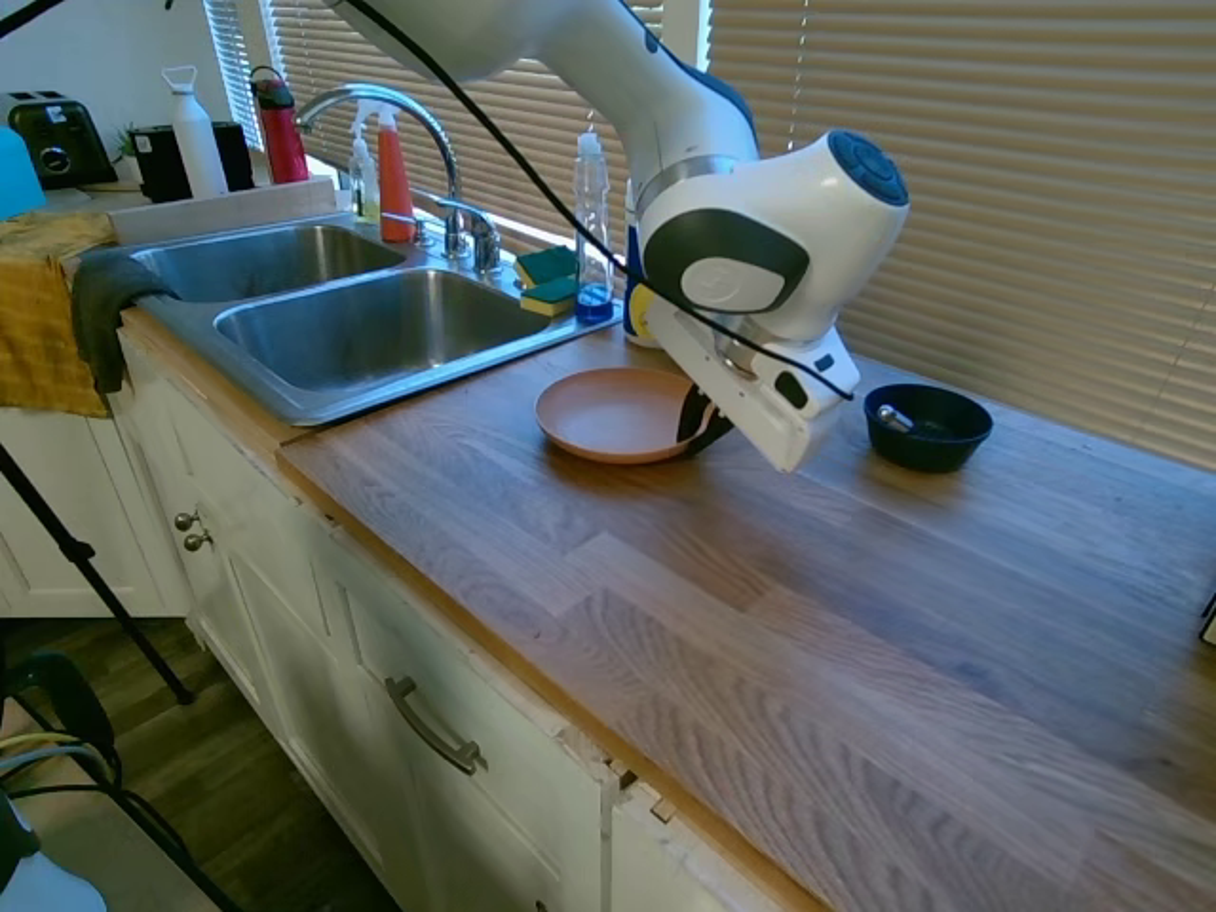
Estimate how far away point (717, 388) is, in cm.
65.8
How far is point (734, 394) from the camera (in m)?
0.645
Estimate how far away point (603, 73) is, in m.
0.486
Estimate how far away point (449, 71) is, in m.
0.361
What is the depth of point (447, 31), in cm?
33.7
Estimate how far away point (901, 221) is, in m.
0.487
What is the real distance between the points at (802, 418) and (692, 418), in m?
0.145
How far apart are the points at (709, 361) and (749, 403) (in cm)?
5.2
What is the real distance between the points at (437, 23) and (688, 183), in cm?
19.1
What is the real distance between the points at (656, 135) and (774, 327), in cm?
15.9
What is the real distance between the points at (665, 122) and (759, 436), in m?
0.264
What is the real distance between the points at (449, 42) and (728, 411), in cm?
39.4
